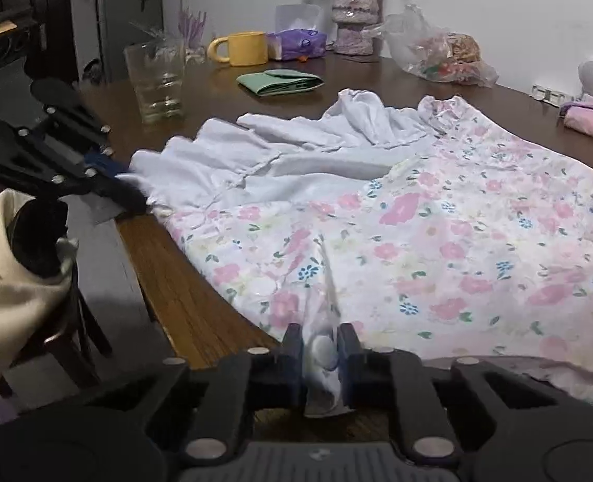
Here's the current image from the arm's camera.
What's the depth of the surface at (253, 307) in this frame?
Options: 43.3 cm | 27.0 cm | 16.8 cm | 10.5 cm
16.8 cm
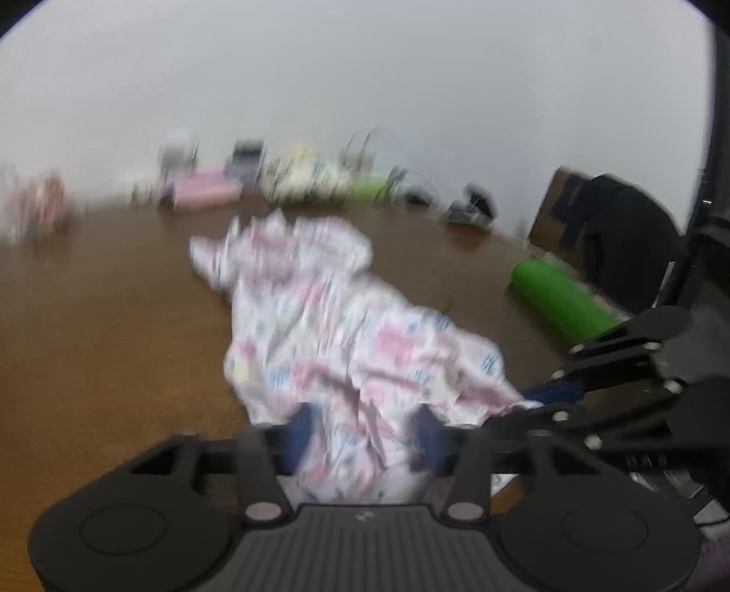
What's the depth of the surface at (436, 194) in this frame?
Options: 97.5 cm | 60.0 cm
97.5 cm
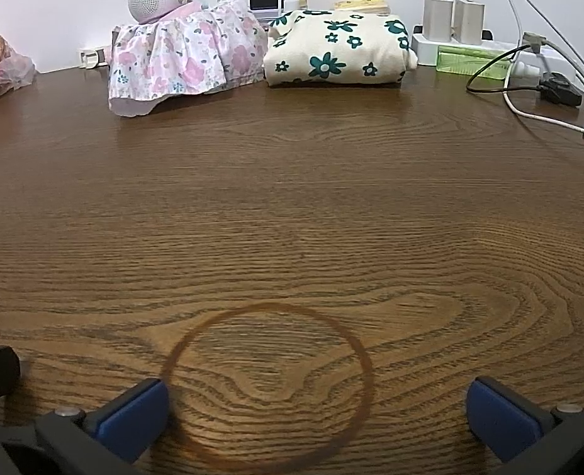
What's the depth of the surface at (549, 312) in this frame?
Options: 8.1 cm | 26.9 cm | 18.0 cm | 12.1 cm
18.0 cm
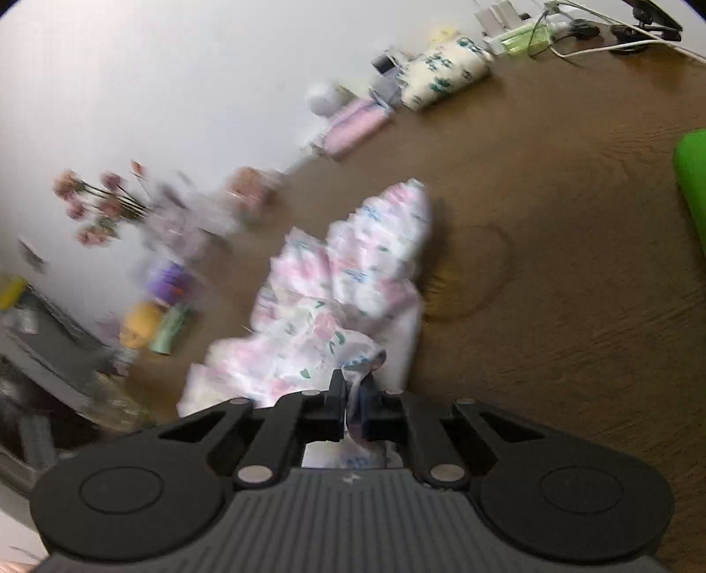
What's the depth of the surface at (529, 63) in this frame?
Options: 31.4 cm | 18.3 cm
31.4 cm
